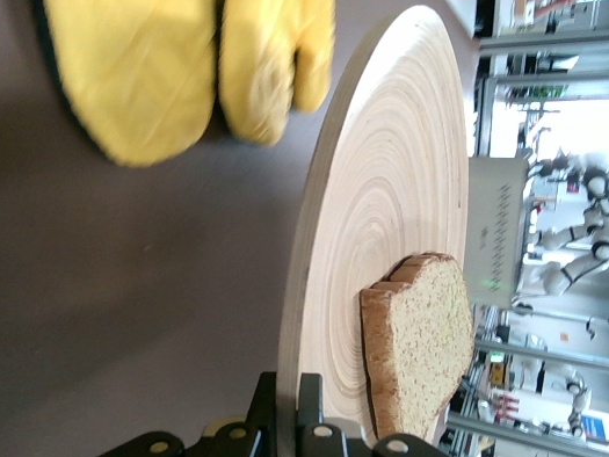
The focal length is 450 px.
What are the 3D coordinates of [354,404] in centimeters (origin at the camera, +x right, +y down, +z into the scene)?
(2.6, 9.2, 23.0)

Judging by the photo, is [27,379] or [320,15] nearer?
[27,379]

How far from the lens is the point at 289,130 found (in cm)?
36.1

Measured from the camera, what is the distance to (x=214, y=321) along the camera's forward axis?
29.0 centimetres

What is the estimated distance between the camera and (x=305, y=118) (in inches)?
15.17

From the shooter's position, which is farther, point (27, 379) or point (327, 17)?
point (327, 17)

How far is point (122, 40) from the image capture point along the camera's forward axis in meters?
0.197

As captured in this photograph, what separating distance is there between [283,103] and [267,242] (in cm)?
10.3

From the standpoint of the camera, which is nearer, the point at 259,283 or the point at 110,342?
the point at 110,342

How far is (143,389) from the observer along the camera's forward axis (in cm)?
24.1

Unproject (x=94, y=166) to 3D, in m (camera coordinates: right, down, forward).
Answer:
(-0.096, -0.028, 0.208)

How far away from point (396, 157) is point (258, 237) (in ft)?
0.403

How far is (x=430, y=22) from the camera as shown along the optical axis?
24.1cm

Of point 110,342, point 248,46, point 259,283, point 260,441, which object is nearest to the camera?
point 260,441

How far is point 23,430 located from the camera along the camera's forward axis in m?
0.186

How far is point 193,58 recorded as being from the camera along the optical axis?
0.235m

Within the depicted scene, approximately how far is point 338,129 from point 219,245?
15.8cm

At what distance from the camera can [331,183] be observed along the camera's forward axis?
0.149m

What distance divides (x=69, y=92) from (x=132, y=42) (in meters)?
0.038

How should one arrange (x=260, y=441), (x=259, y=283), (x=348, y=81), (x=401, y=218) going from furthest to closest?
(x=259, y=283)
(x=401, y=218)
(x=348, y=81)
(x=260, y=441)

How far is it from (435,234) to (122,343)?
0.711 feet

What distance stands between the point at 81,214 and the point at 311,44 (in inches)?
8.40

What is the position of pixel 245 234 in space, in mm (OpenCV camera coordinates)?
(-41, 5, 316)
